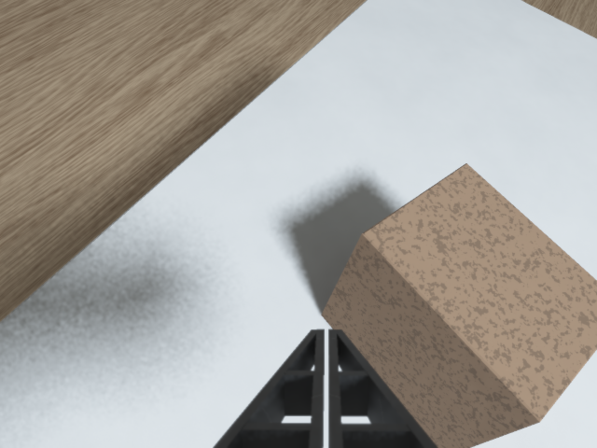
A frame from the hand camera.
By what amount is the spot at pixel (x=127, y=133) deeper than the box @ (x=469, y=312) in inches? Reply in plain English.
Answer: About 45.9 inches further away.
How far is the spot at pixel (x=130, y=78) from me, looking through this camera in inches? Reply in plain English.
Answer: It's 58.7 inches away.
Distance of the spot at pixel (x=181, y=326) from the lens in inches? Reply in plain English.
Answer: 11.3 inches from the camera.
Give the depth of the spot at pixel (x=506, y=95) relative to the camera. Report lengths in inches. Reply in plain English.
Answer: 18.1 inches.
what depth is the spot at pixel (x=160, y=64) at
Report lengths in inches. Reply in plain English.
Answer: Around 60.9 inches.
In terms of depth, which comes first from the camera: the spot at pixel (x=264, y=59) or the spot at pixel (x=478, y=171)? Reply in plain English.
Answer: The spot at pixel (x=478, y=171), it seems.
